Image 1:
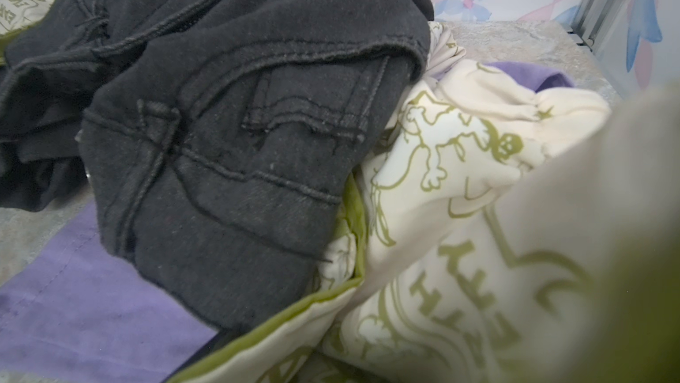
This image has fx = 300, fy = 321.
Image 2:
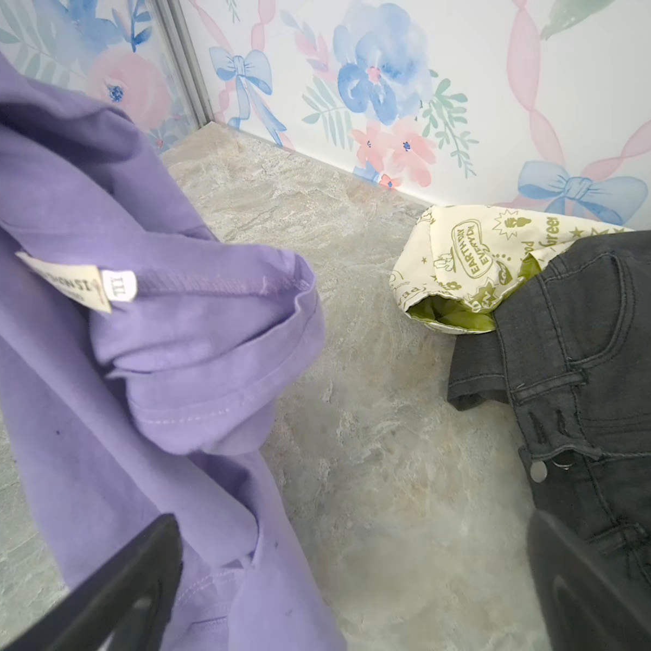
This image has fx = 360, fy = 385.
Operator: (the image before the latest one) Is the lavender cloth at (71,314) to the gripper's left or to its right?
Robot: Left
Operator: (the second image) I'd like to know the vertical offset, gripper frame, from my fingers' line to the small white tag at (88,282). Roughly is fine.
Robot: Up by 45 mm
